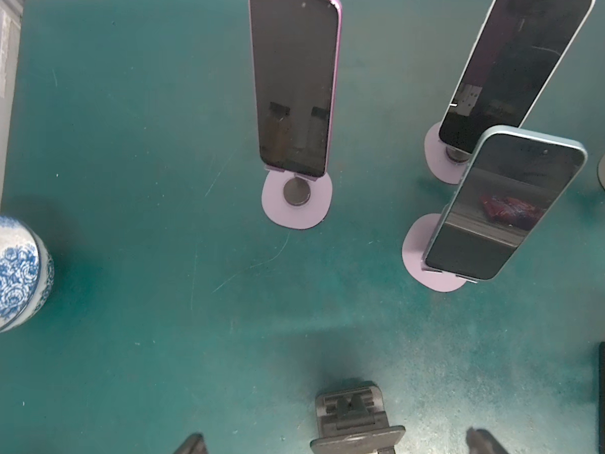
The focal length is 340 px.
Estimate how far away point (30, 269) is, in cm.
37.7
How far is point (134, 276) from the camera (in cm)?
38.4
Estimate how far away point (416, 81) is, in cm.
44.0
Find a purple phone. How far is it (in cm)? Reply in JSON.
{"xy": [295, 14], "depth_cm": 22.6}
